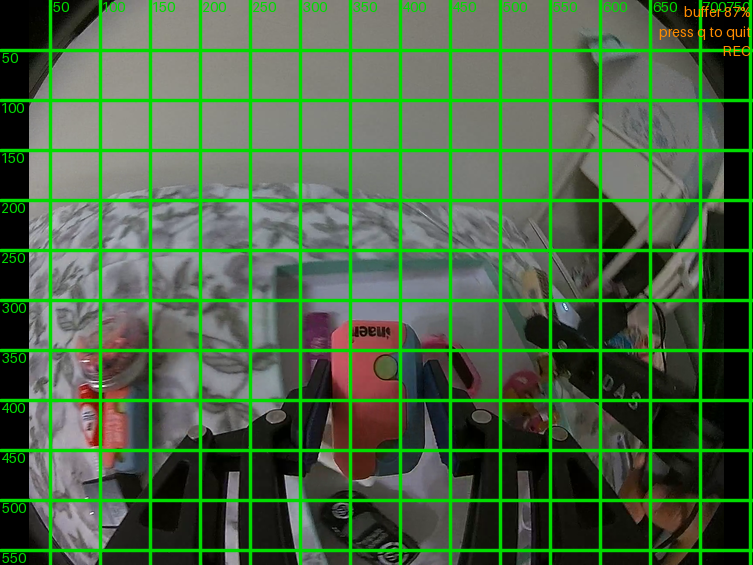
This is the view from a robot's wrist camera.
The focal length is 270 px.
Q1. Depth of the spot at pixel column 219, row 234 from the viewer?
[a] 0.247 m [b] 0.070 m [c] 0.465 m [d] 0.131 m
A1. [a] 0.247 m

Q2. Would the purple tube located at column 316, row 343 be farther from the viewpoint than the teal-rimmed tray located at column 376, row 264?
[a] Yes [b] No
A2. [b] No

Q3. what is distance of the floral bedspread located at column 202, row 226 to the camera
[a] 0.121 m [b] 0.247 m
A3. [b] 0.247 m

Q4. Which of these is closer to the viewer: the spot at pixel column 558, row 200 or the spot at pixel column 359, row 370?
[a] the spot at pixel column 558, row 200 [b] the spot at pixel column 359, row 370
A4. [b] the spot at pixel column 359, row 370

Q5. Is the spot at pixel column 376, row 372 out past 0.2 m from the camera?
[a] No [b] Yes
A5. [a] No

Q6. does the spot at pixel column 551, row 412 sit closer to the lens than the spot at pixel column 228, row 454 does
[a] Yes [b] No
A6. [b] No

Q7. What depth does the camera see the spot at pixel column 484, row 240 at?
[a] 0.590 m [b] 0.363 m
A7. [b] 0.363 m

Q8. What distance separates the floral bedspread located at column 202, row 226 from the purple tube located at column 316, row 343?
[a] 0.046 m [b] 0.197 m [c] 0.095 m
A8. [b] 0.197 m

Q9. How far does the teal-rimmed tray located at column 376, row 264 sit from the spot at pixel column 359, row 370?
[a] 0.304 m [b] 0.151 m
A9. [b] 0.151 m

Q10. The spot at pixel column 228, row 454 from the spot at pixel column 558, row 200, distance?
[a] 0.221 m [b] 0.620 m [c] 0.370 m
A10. [b] 0.620 m

